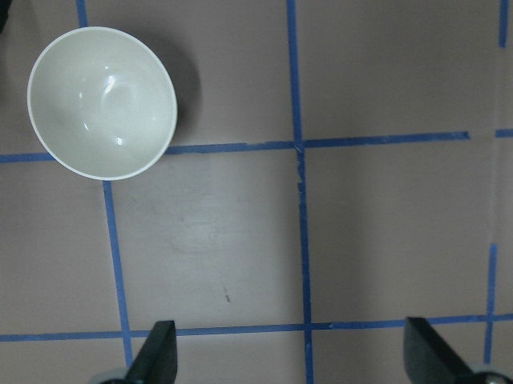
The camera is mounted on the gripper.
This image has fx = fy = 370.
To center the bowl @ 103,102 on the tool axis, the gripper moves 20 cm left and 13 cm up.
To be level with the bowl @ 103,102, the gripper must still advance 30 cm.
